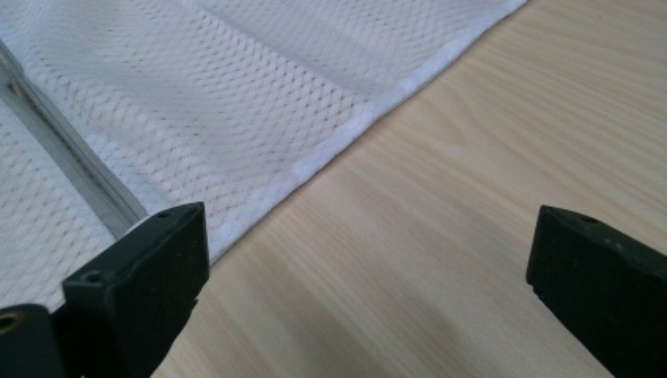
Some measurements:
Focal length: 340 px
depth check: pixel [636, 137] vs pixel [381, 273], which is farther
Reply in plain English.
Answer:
Looking at pixel [636, 137] and pixel [381, 273], the one further back is pixel [636, 137].
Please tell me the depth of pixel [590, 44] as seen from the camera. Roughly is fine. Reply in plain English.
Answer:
Pixel [590, 44] lies at roughly 21 cm from the camera.
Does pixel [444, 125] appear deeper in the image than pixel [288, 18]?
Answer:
no
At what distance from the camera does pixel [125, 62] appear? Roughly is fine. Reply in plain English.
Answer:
The distance from the camera to pixel [125, 62] is 20 cm.
